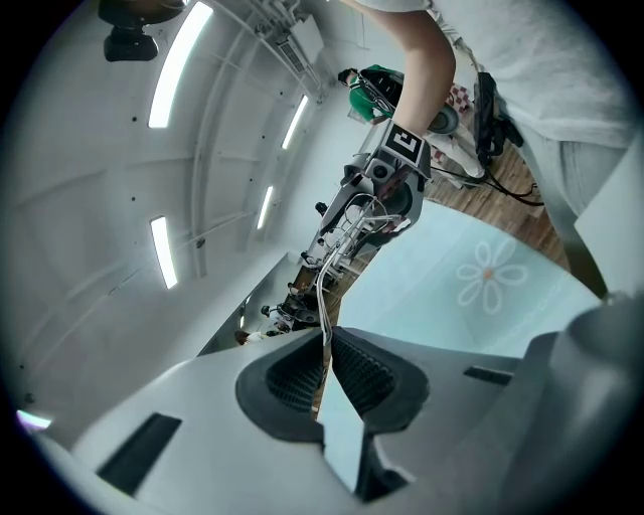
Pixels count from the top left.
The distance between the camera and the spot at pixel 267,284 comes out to 5.68 m.
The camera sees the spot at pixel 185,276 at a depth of 2.72 m.
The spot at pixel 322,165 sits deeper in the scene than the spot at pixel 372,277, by 3.45 m.
